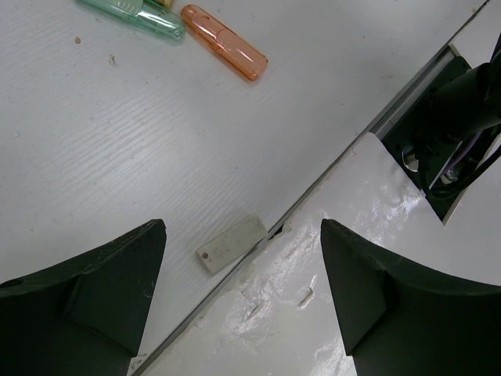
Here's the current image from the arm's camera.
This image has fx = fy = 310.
Answer false or true: in the wrist camera view, the gripper is to the left of the green highlighter at (149, 15). false
If the aim is to nudge the orange highlighter at (227, 45) so it ends up further from the green highlighter at (149, 15), should the gripper contact the orange highlighter at (227, 45) on its right or left side from the camera's perspective? left
